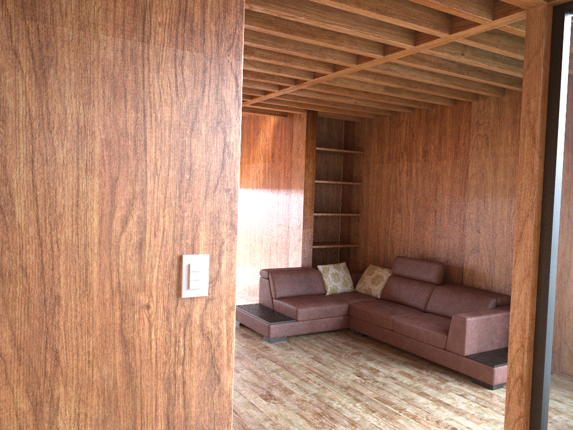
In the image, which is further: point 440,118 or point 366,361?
point 440,118

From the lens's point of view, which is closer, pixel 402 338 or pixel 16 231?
pixel 16 231

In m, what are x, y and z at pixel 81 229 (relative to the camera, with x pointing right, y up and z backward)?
(-0.56, -0.03, -1.30)

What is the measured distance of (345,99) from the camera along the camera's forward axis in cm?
487

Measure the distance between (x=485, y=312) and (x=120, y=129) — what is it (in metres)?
3.47

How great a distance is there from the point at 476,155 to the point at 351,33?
232 centimetres

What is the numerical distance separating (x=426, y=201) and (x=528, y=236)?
2.80m

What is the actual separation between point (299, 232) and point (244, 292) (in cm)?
160

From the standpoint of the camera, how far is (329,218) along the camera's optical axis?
250 inches

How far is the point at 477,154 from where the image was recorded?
4.64 m

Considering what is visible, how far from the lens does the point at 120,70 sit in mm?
1326

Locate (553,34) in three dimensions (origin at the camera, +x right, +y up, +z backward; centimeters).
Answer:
(123, 87, -235)

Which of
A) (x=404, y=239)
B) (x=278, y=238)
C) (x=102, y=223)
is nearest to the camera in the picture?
(x=102, y=223)

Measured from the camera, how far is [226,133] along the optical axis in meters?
1.49

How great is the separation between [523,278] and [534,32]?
3.89 feet

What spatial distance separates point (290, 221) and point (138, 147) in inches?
179

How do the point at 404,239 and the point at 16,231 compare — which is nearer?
the point at 16,231

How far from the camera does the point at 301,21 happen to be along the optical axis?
8.78 feet

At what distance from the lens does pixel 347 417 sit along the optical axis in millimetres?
3062

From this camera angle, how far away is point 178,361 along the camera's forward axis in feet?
4.77

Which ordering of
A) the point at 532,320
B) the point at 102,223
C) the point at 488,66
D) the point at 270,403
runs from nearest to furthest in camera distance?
the point at 102,223 → the point at 532,320 → the point at 270,403 → the point at 488,66

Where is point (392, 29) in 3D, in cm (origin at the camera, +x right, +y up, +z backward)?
(58, 112, -295)

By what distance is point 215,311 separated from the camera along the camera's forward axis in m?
1.51
